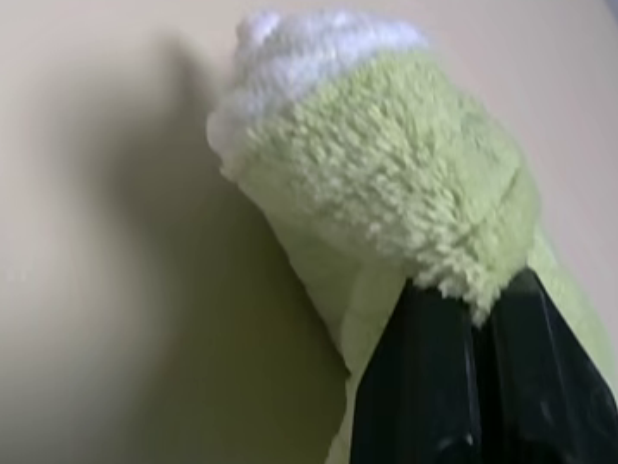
Question: Compute the depth of pixel [94, 351] in camera coordinates.
Options: 14.9 cm | 7.7 cm | 3.9 cm | 2.0 cm
Answer: 14.9 cm

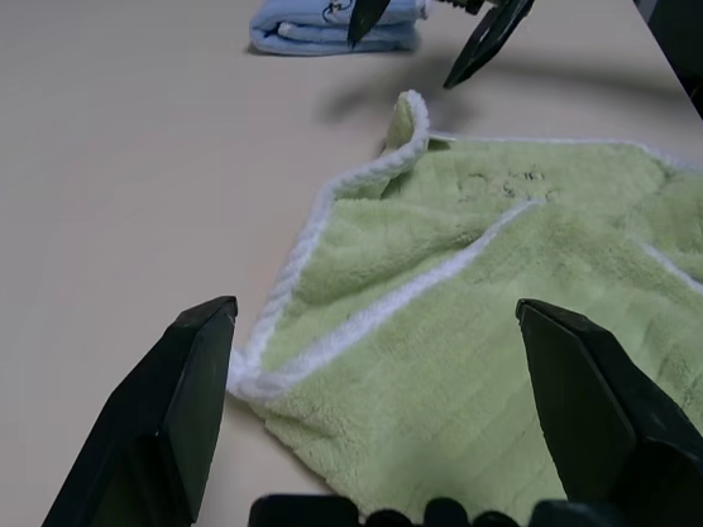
Question: Compute the depth of pixel [158, 362] in camera coordinates.
Options: 2.0 cm | 4.1 cm | 8.6 cm
Answer: 8.6 cm

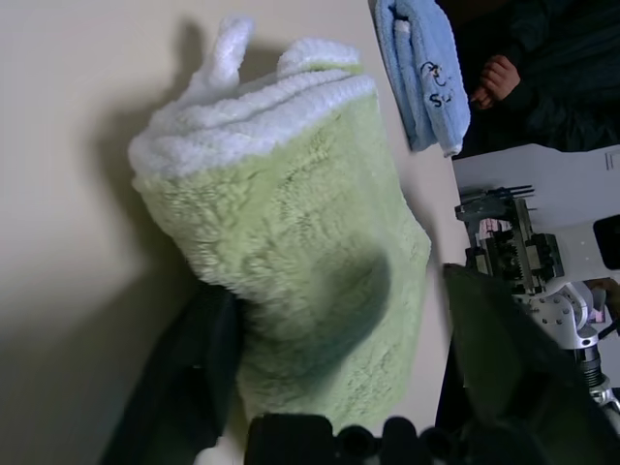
Question: Compute the depth of pixel [594, 19] in camera coordinates.
Options: 90.5 cm | 47.7 cm
Answer: 90.5 cm

